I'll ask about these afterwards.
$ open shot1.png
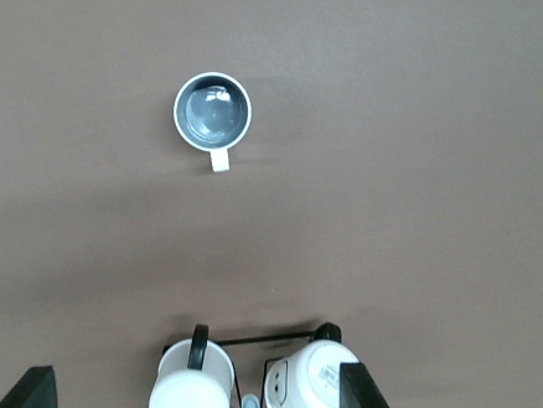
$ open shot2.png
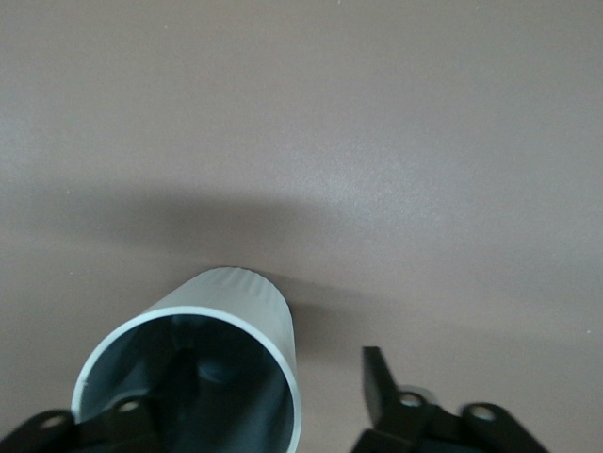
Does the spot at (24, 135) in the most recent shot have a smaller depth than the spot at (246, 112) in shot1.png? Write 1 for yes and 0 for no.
1
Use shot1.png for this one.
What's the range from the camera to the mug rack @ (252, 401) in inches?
20.2
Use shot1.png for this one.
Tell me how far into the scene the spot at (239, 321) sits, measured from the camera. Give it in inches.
25.5
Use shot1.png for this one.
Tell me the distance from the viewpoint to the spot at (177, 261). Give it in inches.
24.6
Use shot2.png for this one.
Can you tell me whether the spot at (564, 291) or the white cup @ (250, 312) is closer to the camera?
white cup @ (250, 312)
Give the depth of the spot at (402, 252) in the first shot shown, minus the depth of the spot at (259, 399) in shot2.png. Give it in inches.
17.8
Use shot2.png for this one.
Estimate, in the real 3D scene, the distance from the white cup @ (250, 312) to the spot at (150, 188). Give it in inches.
4.3
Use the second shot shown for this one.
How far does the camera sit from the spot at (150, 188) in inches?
8.3
